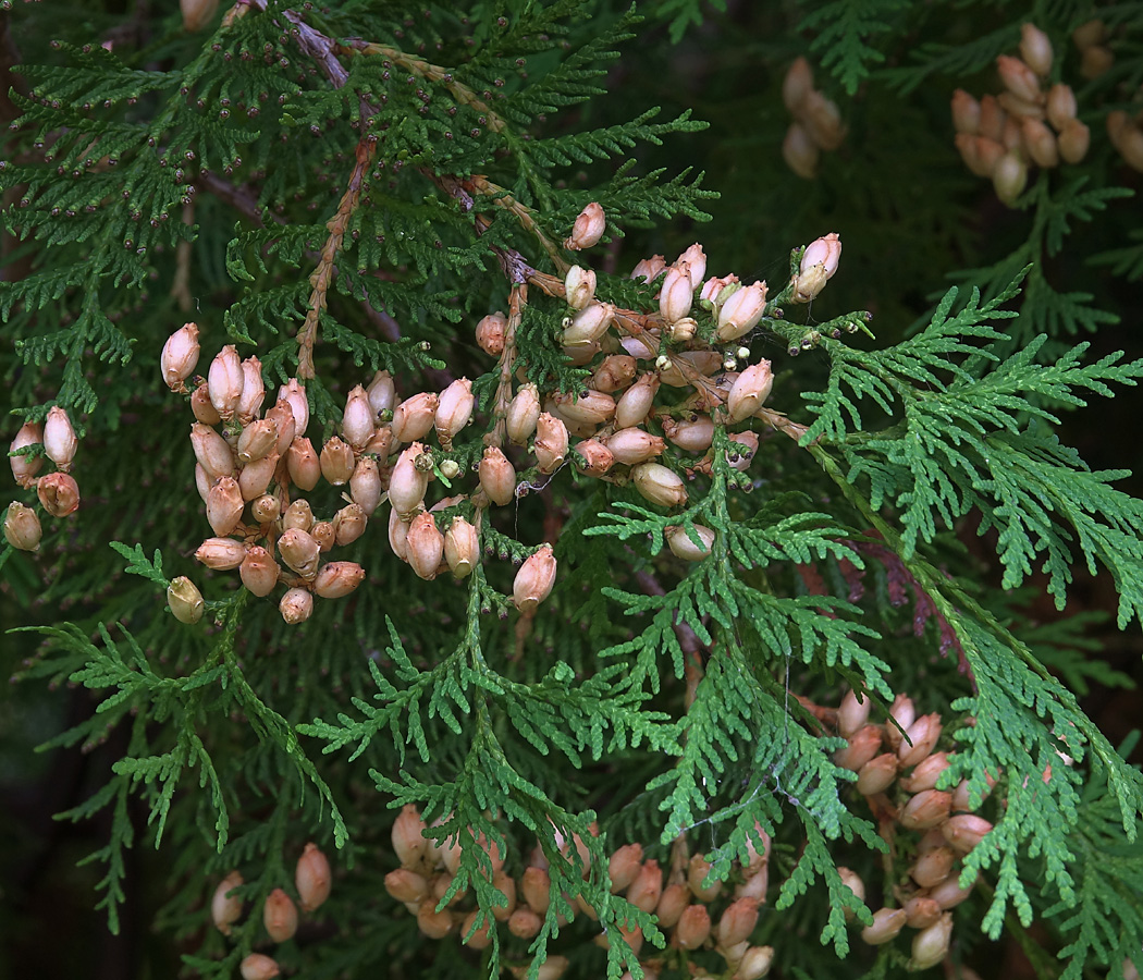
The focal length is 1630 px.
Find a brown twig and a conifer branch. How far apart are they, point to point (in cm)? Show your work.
Brown twig: at (332, 253), depth ≈ 23.4 cm
Conifer branch: at (427, 74), depth ≈ 24.3 cm
Offset in the image plane ≈ 3.1 cm
Depth offset = 24.3 - 23.4 = 0.9 cm
Distance = √(offset in the image plane² + depth offset²) = √(3.1² + 0.9²) = 3.2 cm
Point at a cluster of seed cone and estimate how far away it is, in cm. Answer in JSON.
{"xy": [402, 468], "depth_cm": 21.9}
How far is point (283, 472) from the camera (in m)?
0.23
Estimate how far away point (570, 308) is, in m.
0.23
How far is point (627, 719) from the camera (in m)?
0.21
